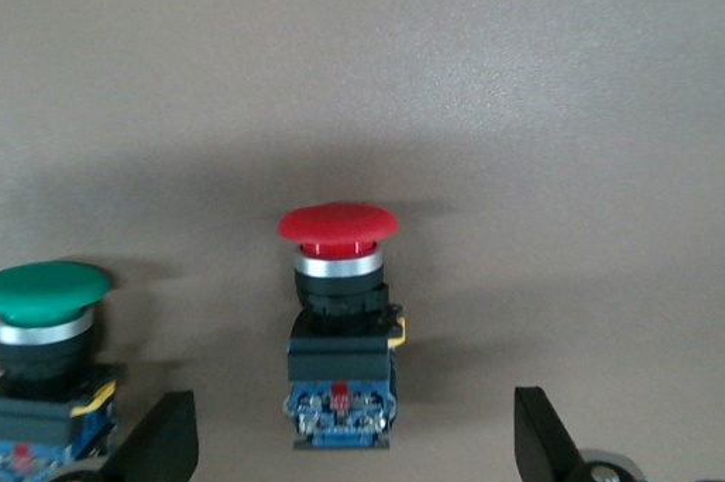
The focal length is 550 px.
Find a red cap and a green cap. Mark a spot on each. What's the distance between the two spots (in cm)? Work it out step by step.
Red cap: pixel (329, 230), depth ≈ 17.2 cm
Green cap: pixel (41, 293), depth ≈ 17.8 cm
Offset across the image ≈ 9.8 cm
Depth offset = 17.8 − 17.2 = 0.6 cm
Straight-line distance = √(offset across the image² + depth offset²) = √(9.8² + 0.6²) = 9.8 cm
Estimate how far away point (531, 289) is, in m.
0.202
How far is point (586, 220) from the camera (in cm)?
19.8
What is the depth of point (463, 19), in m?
0.189
